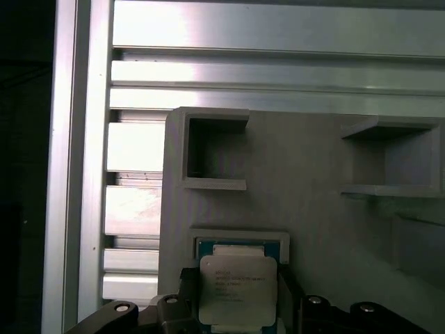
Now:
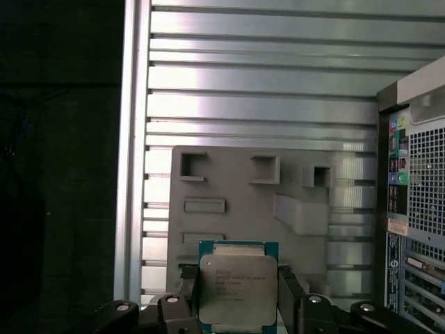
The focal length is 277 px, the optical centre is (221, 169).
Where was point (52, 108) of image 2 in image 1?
[30, 95]
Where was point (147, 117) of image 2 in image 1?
[112, 50]
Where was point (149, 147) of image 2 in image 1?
[117, 113]
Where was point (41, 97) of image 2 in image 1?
[15, 81]
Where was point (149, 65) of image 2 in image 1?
out of view
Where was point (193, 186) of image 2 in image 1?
[213, 200]
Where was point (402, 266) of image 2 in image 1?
out of view
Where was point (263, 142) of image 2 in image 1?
[362, 104]
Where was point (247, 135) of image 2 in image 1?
[329, 88]
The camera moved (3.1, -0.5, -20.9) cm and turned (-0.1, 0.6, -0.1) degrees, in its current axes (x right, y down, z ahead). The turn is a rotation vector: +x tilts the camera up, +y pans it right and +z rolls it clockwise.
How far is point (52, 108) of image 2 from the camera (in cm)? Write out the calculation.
Match in image 1: (30, 95)
Lens distortion: small
With the camera's turn undone = (30, 95) rotated by (0.1, -0.6, 0.1) degrees = (26, 94)
Shift in x = 26 - 52 = -26 px
Pixels from centre = 26 - 221 = -195 px
Depth = (focal length * move right - pixels from centre * move ahead) / shift = (277 * 3.1 - (-195) * (-20.9)) / (-26) = (858.7 - 4075.5) / (-26) = -3216.8 / (-26) = 123.7 cm
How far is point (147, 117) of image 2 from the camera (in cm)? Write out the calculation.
Match in image 1: (112, 50)
Lens distortion: small
With the camera's turn undone = (112, 50) rotated by (0.1, -0.6, 0.1) degrees = (109, 49)
Shift in y = 49 - 117 = -68 px
Pixels from centre = 49 - 169 = -120 px
Depth = (focal length * move down - pixels from centre * move ahead) / shift = (277 * (-0.5) - (-120) * (-20.9)) / (-68) = (-138.5 - 2508) / (-68) = -2646.5 / (-68) = 38.9 cm
